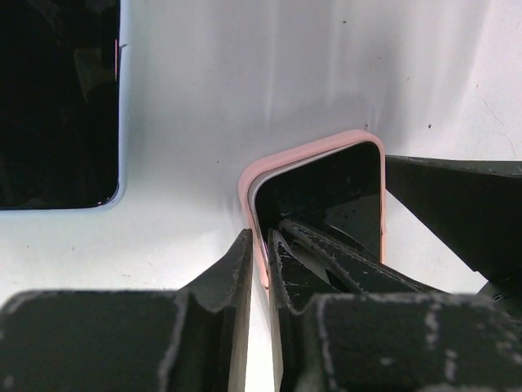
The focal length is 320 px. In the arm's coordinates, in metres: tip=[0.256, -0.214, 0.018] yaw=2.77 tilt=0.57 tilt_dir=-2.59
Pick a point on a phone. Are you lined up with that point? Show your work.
Phone: pixel (57, 99)
Going straight down, the gripper lands at: (251, 225)
Gap right in the image ≈ -0.068 m
Gap up in the image ≈ 0.066 m
Image right, in the arm's axes = (cos(yaw), sin(yaw)) = (cos(2.77), sin(2.77)) = (-0.932, 0.363)
Image up, in the arm's axes = (-sin(yaw), cos(yaw)) = (-0.363, -0.932)
Move = gap right · image right + gap up · image up = -0.068 · (-0.932, 0.363) + 0.066 · (-0.363, -0.932) = (0.039, -0.086) m
Goal = tip + move = (0.256, -0.214) + (0.039, -0.086) = (0.295, -0.300) m
Distance to move = √(0.039² + (-0.086)²) = 0.094 m
Lined up (within 0.02 m)? 0.094 ≥ 0.02, so no
